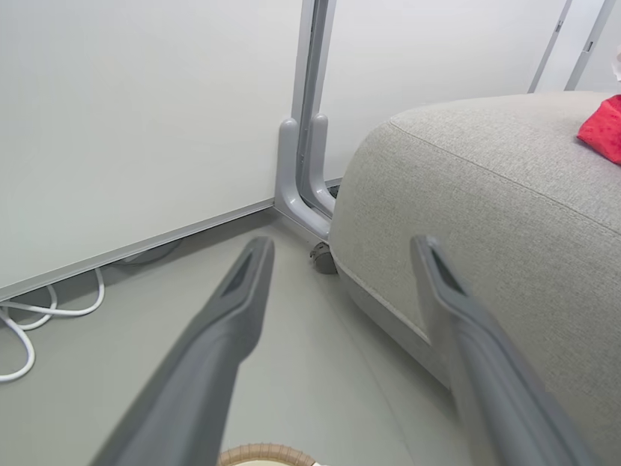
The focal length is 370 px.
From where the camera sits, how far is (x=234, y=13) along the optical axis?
0.503 metres

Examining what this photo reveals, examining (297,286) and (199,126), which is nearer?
(199,126)

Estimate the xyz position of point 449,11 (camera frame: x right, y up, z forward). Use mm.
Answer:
(312, 502, 770)

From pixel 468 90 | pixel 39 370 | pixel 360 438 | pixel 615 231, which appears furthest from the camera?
pixel 468 90

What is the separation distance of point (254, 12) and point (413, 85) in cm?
45.9

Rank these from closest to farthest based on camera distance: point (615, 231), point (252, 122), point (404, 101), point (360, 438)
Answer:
1. point (615, 231)
2. point (360, 438)
3. point (252, 122)
4. point (404, 101)

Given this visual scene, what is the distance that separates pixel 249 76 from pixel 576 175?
1.533ft

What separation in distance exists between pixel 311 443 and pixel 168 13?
21.77 inches

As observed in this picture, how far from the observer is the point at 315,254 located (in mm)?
693

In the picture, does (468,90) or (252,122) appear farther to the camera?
(468,90)

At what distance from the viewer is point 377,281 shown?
480 mm

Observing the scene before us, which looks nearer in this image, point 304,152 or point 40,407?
point 40,407

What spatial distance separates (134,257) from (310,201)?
13.58 inches

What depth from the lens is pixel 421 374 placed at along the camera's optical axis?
0.538 metres

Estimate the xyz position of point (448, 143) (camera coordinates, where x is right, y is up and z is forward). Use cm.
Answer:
(15.3, 10.0, 38.8)

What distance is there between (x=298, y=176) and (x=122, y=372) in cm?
45.7

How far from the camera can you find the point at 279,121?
2.151 ft

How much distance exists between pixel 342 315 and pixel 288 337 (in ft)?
0.336

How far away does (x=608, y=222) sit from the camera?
278 mm

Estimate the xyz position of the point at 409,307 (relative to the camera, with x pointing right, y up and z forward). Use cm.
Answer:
(12.3, -9.3, 44.7)

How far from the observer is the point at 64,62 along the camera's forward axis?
1.356 feet

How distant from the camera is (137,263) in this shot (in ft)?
2.203

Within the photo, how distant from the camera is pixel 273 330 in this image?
0.584m
